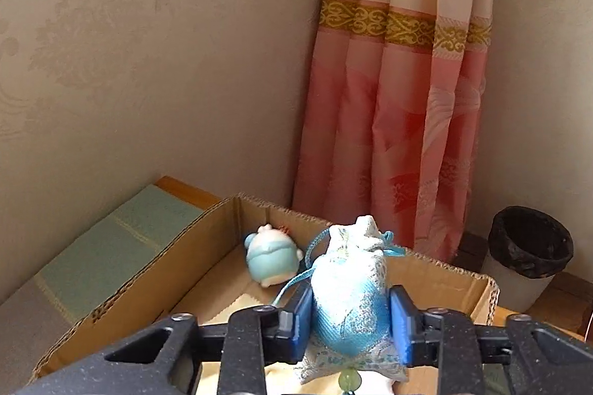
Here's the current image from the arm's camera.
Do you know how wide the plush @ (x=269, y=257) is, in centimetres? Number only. 4.8
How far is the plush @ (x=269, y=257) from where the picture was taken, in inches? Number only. 12.2
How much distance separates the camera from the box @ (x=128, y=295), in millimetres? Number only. 239
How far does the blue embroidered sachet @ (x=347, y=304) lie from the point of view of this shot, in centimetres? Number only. 12.0
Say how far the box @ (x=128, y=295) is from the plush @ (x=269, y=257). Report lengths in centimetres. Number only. 12.2
